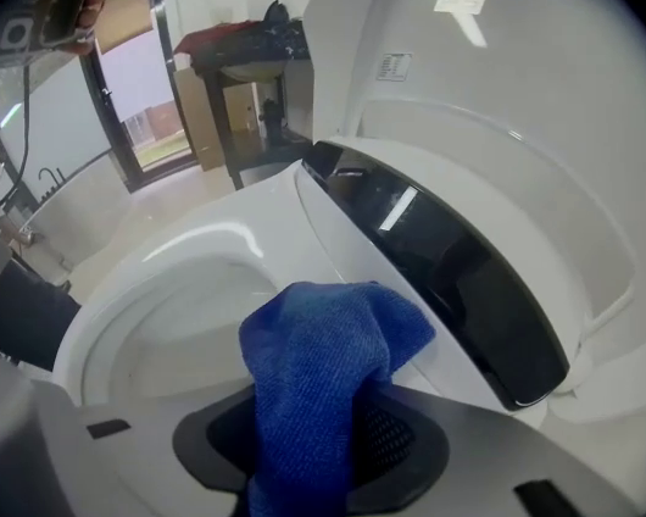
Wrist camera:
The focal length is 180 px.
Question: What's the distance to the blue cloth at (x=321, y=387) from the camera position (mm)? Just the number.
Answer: 66

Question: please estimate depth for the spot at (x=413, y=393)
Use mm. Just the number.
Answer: 62

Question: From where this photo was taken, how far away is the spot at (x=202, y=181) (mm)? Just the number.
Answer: 1477

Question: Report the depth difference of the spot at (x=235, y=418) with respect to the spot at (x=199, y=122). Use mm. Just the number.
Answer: -1242

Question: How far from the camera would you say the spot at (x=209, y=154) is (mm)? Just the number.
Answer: 1534

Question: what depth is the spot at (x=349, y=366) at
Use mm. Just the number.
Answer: 72

